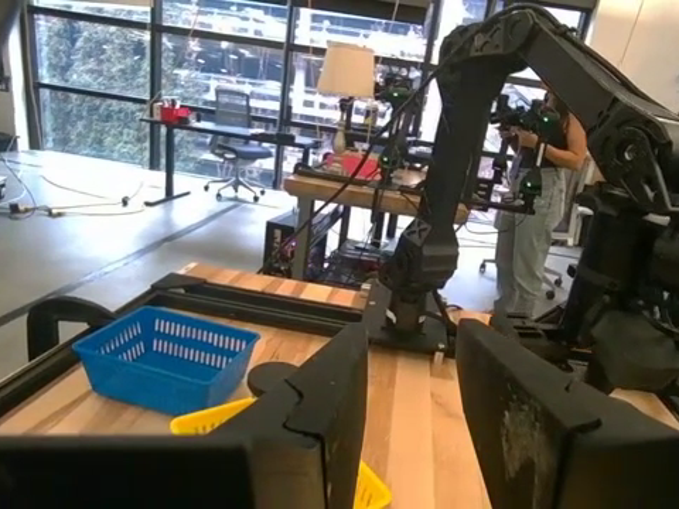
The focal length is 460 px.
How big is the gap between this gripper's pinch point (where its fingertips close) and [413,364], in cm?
52.7

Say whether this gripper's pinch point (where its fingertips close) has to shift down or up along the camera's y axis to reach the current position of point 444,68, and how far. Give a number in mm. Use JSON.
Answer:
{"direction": "up", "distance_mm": 236}

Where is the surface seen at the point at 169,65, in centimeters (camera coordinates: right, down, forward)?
(-160.6, -179.1, 447.8)

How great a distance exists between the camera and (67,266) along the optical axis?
9.784 ft

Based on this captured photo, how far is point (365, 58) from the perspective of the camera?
1999mm

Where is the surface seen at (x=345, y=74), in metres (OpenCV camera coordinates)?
(0.032, -0.793, 2.024)

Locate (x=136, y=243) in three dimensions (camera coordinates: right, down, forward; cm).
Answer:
(-148.9, -7.7, 349.9)

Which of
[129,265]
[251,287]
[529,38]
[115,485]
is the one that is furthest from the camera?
[129,265]

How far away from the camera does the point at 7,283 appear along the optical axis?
266.1 cm

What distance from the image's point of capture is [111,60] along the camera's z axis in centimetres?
460.8

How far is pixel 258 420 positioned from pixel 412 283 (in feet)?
1.85

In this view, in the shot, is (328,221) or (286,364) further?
(328,221)

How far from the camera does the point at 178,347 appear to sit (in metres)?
0.56

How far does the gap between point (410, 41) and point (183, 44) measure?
2124 millimetres

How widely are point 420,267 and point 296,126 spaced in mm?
3999

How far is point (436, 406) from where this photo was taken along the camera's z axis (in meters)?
0.53

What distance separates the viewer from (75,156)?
5.07m

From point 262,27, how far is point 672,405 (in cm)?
441.5

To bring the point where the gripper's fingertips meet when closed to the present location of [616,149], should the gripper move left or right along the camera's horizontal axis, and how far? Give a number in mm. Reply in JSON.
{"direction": "right", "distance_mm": 197}

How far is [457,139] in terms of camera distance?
1.793 ft

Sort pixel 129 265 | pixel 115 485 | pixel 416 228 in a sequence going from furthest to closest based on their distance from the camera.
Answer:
pixel 129 265
pixel 416 228
pixel 115 485

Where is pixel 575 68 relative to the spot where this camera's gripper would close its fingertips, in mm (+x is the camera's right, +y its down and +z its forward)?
(190, -185, 282)

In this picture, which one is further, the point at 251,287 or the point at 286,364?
the point at 251,287

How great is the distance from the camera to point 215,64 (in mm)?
4382

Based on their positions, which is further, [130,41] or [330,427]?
[130,41]

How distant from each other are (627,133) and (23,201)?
4530 millimetres

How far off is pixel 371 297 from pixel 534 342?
353 mm
